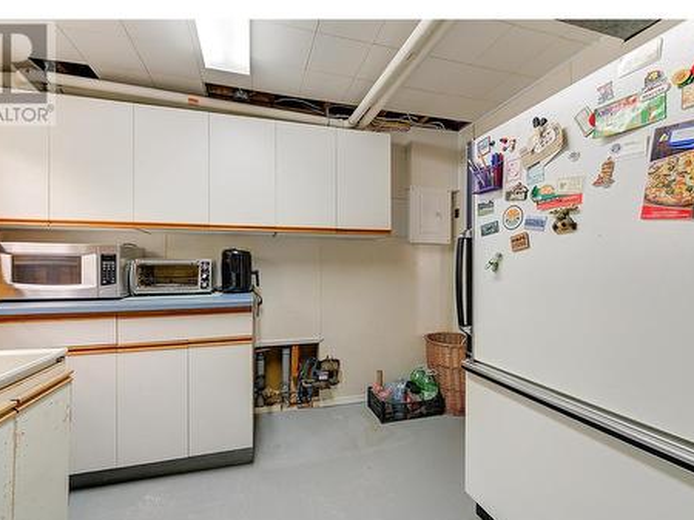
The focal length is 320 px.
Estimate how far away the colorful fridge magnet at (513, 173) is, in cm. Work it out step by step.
Opposite edges: (514, 159), (514, 184)
Physical span ≈ 10.1 cm
Span in pixels = 184 - 159 = 25 px
Depth = focal length × physical span / span in pixels = 320 × 10.1 / 25 = 129.3 cm
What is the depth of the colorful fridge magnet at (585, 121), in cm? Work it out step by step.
Opposite edges: (585, 106), (585, 137)
Physical span ≈ 9.7 cm
Span in pixels = 137 - 106 = 31 px
Depth = focal length × physical span / span in pixels = 320 × 9.7 / 31 = 100.1 cm
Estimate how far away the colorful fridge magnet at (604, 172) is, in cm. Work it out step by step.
Opposite edges: (612, 157), (598, 187)
Physical span ≈ 10.1 cm
Span in pixels = √((612 - 598)² + (187 - 157)²) = 33 px
Depth = focal length × physical span / span in pixels = 320 × 10.1 / 33 = 97.9 cm
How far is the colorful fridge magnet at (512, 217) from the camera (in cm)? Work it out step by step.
Opposite edges: (512, 205), (512, 230)
Physical span ≈ 10.3 cm
Span in pixels = 230 - 205 = 25 px
Depth = focal length × physical span / span in pixels = 320 × 10.3 / 25 = 131.8 cm
